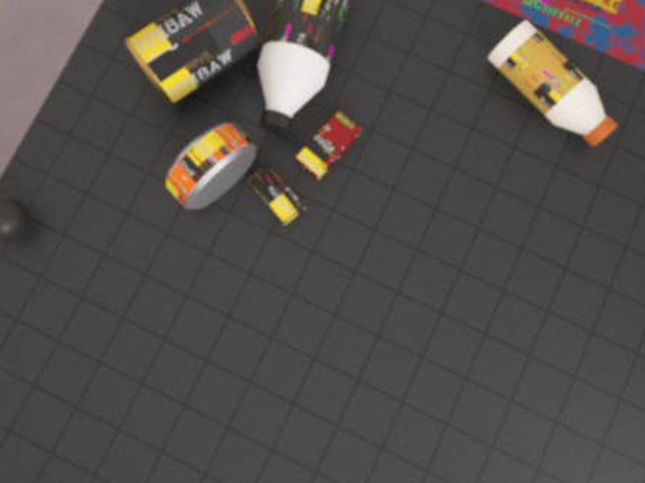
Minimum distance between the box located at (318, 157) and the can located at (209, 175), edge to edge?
~39 mm
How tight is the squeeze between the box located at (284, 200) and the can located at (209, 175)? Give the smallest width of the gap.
~8 mm
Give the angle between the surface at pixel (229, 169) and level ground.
~89°
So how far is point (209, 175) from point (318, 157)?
~117 mm
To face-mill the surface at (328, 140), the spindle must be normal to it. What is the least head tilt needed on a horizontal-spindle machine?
~90°
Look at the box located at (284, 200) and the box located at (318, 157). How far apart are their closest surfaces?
~23 mm
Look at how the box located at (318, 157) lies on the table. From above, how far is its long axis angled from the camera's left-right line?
~49°
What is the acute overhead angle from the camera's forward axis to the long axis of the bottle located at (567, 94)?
~44°
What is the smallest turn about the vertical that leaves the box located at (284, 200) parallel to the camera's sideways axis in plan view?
~50°
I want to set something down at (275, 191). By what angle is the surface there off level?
~0°
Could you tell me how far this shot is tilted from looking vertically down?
~7°
